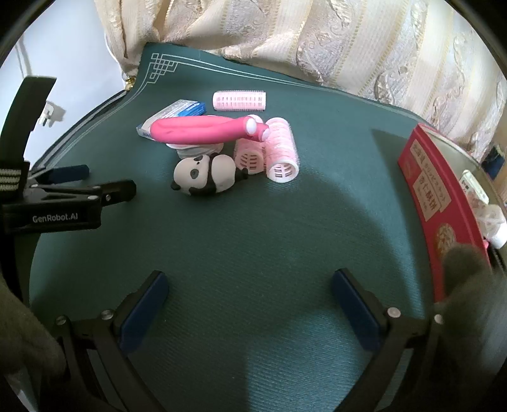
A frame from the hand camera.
1. farther from camera: the plush toy at (x=203, y=175) or the pale pink roller at (x=245, y=100)?
I think the pale pink roller.
2. Longest side of the plush toy at (x=203, y=175) — how long? In cm, please.
Approximately 5.0 centimetres.
